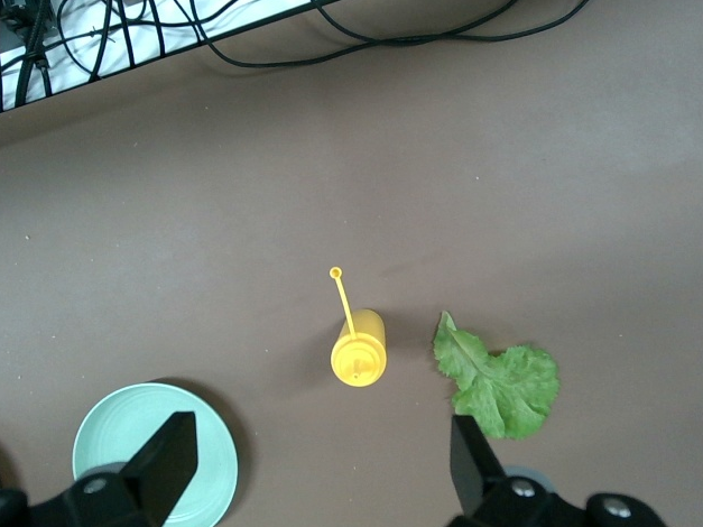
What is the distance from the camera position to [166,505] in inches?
4.95

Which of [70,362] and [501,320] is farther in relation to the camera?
[70,362]

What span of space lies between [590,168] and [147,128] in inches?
20.31

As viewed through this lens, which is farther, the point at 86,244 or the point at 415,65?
the point at 86,244

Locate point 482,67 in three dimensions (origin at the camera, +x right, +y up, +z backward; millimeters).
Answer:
(148, 221, -487)

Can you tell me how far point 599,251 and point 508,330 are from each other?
13.5cm

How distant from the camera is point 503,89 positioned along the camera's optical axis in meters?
0.487

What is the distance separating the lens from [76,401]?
0.536 metres

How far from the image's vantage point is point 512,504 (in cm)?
9.8

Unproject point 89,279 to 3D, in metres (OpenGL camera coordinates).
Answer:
(-0.320, -0.020, -0.529)

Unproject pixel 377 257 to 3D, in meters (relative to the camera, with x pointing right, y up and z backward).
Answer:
(0.030, 0.007, -0.504)

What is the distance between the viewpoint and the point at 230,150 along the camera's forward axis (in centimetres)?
51.1

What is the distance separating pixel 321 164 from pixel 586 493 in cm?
49.6

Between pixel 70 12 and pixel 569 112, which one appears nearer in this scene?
pixel 569 112

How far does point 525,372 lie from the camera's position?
1.606ft

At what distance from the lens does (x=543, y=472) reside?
0.502 m

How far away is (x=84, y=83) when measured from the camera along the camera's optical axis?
522mm

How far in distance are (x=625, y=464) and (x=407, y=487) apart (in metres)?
0.254

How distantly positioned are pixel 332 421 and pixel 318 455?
4.6 cm

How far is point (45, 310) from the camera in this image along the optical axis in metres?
0.534

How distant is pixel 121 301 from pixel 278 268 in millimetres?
198
